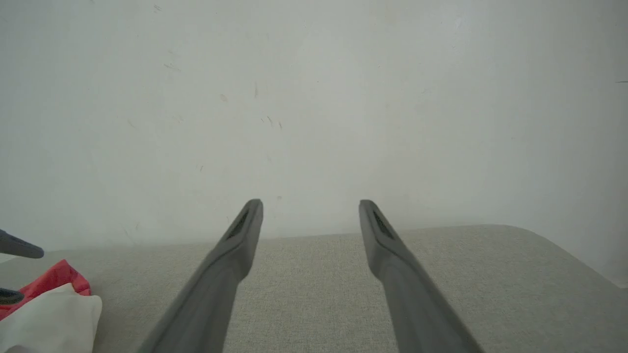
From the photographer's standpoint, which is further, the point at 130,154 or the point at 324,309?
the point at 130,154

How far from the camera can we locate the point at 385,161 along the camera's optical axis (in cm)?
46.1

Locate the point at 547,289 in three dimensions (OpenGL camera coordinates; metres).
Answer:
(0.286, -0.138, -0.277)

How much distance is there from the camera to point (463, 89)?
39.9cm

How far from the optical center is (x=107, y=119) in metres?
0.460

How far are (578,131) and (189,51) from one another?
2.292 ft

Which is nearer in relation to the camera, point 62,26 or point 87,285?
point 87,285

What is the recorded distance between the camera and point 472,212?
493 millimetres

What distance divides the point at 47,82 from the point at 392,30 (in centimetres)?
63.7

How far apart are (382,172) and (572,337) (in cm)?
32.5

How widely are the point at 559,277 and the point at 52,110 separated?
2.921 ft

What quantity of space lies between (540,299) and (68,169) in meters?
0.846

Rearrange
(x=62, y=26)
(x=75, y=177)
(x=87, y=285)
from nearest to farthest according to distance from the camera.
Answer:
(x=87, y=285) < (x=62, y=26) < (x=75, y=177)

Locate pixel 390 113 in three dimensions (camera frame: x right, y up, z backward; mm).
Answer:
(140, 109, -424)

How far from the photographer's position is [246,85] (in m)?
0.420

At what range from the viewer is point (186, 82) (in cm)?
42.3

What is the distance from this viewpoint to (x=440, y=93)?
40.4 cm

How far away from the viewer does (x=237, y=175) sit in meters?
0.493

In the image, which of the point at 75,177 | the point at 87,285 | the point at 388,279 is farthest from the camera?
the point at 75,177

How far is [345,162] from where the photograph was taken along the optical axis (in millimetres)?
467

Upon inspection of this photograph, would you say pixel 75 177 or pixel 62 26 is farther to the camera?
pixel 75 177

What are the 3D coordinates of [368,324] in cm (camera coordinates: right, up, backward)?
(5.9, -15.5, -24.9)

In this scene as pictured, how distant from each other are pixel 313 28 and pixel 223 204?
38.4 cm
